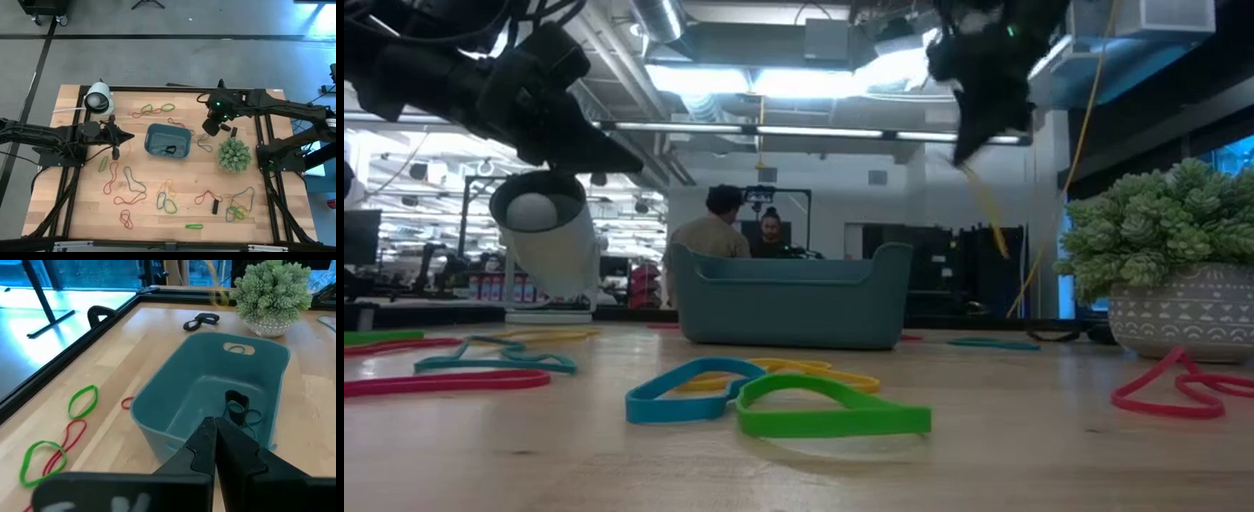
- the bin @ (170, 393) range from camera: 30.3 centimeters
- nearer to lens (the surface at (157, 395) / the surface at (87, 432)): The surface at (157, 395)
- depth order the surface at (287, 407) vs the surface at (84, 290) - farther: The surface at (84, 290)
